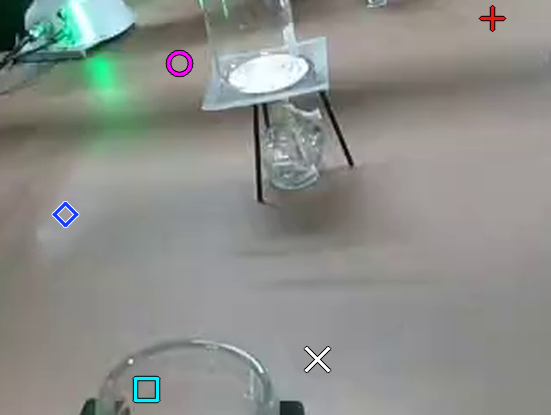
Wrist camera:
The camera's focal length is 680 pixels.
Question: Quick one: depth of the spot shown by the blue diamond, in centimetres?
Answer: 80.0 centimeters

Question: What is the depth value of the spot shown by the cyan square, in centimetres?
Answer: 14.2 centimeters

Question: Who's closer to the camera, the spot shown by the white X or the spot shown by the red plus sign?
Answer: The spot shown by the white X

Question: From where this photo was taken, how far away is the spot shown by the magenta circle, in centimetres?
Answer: 109.3 centimeters

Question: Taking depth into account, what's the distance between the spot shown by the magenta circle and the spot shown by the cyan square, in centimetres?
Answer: 99.7 centimeters

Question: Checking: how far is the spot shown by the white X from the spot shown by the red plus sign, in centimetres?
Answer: 65.7 centimeters

